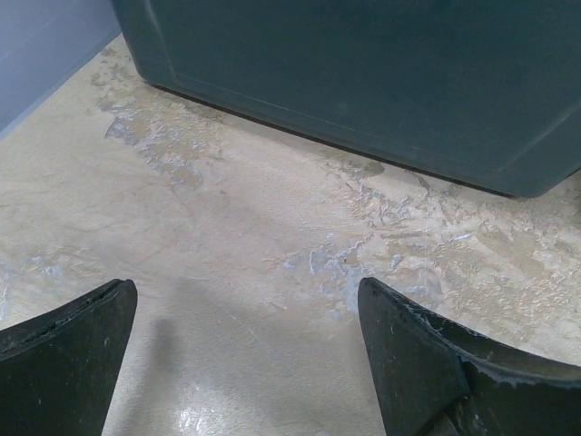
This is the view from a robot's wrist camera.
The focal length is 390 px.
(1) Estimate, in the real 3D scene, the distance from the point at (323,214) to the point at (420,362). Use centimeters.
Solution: Looks like 13.2 cm.
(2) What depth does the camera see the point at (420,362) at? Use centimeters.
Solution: 9.3 cm or so.
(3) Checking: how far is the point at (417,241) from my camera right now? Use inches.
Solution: Close to 8.5 in.
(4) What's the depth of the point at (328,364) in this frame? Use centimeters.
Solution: It's about 17.9 cm away.
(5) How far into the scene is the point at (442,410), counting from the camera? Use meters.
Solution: Somewhere near 0.082 m.
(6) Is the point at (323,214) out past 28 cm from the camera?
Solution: nope
